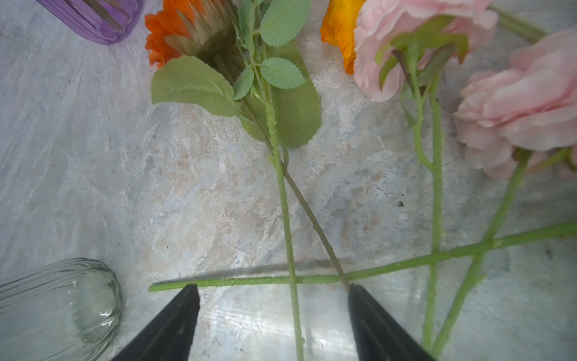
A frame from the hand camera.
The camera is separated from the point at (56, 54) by 325 mm.
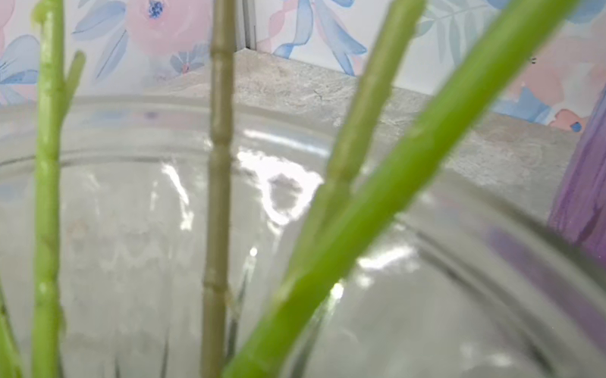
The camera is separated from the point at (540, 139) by 526 mm.
